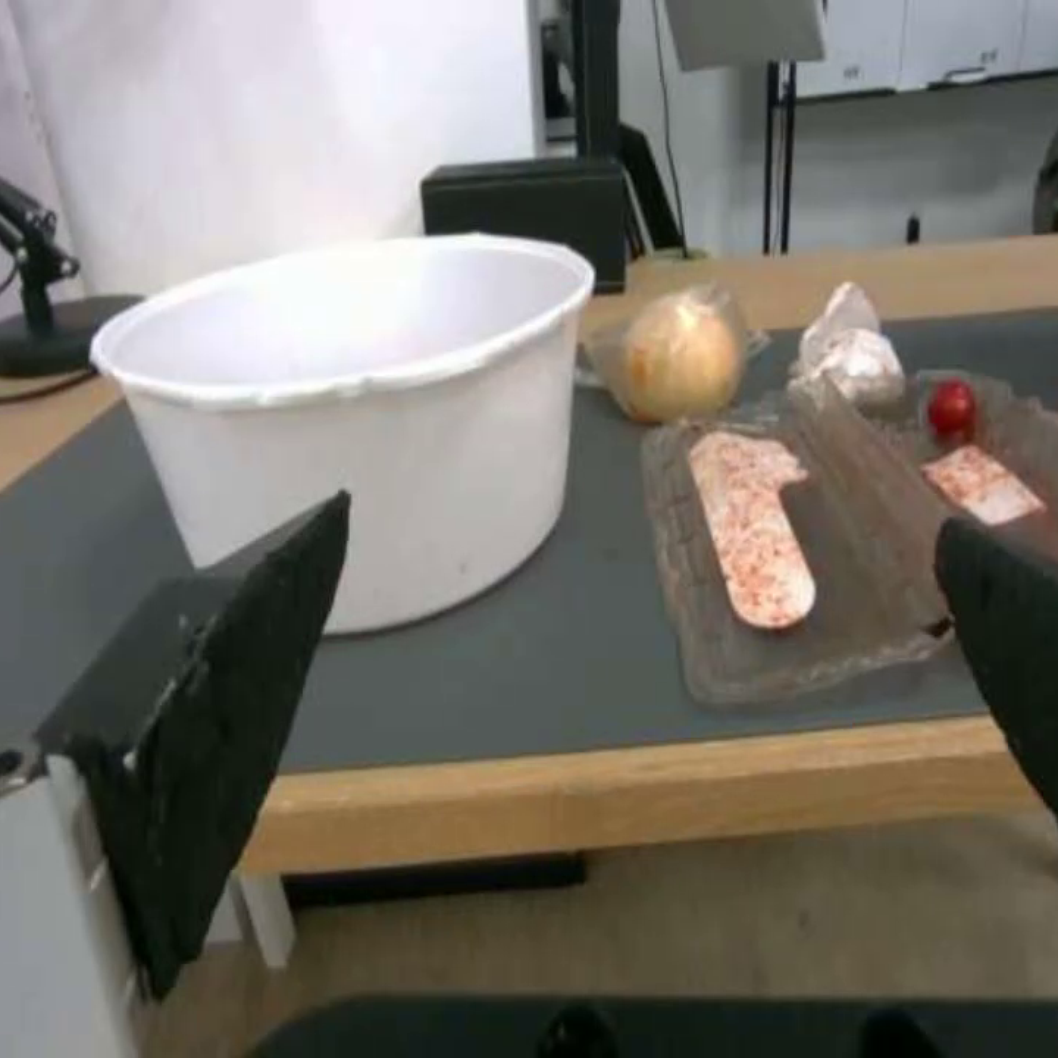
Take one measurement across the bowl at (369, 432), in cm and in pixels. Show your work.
Actual size ≈ 17.5 cm
Edges: (162, 486), (575, 379)
Size in the image = √((575 - 162)² + (486 - 379)²) = 427 px
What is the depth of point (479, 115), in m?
0.782
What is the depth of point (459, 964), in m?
1.072
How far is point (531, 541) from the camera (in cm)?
33.2
